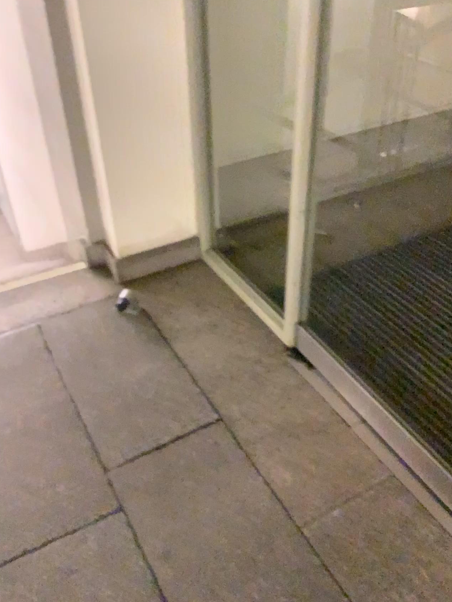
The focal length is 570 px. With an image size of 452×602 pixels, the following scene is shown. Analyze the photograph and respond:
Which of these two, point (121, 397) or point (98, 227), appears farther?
point (98, 227)

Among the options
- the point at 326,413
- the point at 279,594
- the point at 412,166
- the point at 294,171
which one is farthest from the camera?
the point at 412,166

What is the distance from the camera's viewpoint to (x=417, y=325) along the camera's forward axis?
2.04 meters

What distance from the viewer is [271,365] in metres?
1.88

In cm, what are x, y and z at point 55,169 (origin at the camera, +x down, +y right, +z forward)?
(-60, -77, 259)

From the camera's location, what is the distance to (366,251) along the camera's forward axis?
96.1 inches

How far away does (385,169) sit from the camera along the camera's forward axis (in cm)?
281

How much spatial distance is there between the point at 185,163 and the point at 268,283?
0.54 metres

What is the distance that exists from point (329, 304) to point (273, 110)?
0.82m

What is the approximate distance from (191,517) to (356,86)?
6.25 ft

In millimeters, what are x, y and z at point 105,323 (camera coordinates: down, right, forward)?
(82, -440, 2099)

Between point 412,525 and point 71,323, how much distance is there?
4.37 feet

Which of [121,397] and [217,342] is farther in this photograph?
[217,342]

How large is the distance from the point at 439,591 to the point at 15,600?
37.4 inches

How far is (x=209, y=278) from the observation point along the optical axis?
2308 millimetres

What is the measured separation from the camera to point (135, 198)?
6.93 feet

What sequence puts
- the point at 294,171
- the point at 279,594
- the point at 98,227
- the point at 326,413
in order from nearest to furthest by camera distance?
the point at 279,594 < the point at 294,171 < the point at 326,413 < the point at 98,227

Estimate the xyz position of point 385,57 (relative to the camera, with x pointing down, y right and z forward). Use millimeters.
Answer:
(-1059, 693, 2470)

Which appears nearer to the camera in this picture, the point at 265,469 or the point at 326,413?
the point at 265,469

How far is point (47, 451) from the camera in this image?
162 centimetres

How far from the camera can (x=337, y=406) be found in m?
1.73

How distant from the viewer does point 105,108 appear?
196 cm

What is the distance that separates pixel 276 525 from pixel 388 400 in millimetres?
562
